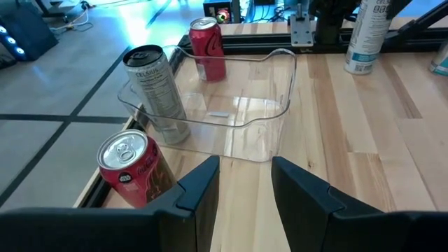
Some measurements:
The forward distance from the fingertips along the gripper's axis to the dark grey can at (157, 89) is 8.5 inches.
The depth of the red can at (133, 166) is 9.0 inches.
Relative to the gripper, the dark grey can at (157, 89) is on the left.
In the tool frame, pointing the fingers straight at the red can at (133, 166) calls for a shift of 4.1 inches to the left and 2.4 inches down.
